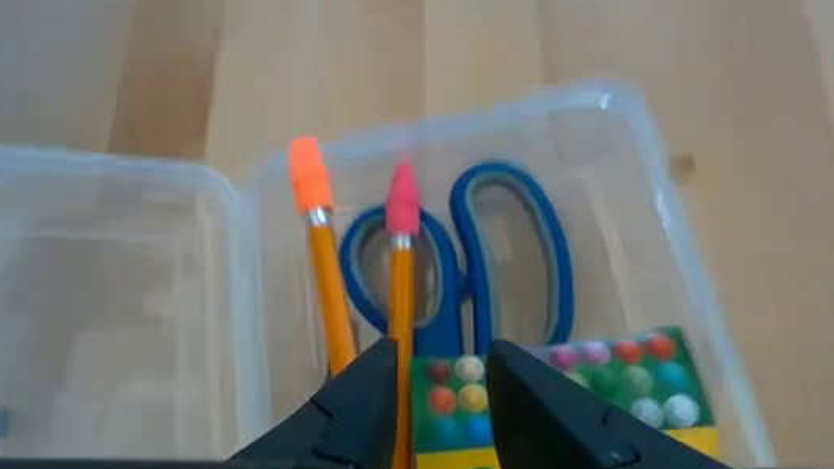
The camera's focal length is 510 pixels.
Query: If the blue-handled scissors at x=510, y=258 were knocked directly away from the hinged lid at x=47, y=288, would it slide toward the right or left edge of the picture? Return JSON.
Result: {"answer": "right"}
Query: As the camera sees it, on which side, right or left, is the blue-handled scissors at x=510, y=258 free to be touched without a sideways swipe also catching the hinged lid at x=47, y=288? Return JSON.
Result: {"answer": "right"}
